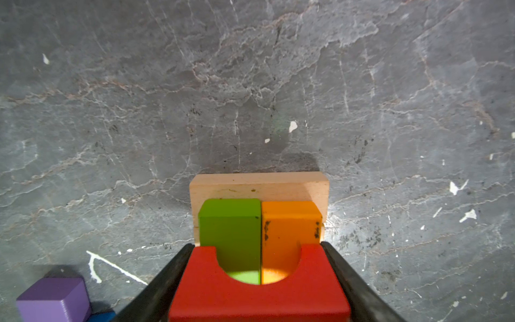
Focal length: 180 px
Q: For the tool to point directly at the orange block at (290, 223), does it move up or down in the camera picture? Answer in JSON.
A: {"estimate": "up"}
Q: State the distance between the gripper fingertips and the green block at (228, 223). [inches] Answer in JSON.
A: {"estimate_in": 1.0}
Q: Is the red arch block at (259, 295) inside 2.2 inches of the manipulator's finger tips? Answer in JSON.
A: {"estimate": true}
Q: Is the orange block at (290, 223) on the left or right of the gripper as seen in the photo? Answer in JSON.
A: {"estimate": "right"}
